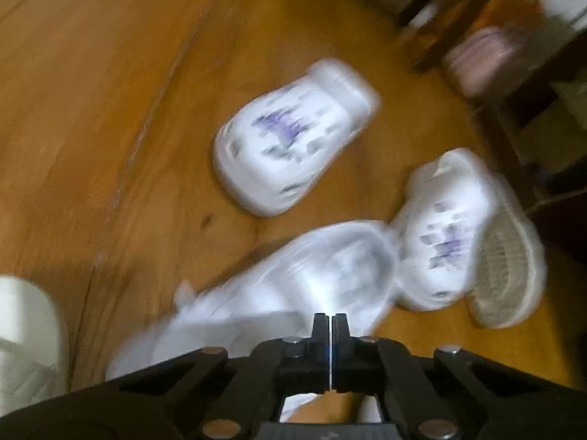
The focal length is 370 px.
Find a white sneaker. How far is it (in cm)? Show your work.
Pixel: (451, 204)
Endpoints: (396, 216), (478, 241)
Apparent size = √((478 - 396)² + (241 - 216)²) = 86 px
Physical size ≈ 10.1 cm
Depth = focal length × physical size / apparent size = 370 × 10.1 / 86 = 43.5 cm
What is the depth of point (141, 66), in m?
0.371
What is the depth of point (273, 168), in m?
0.319
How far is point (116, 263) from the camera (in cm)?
26.0
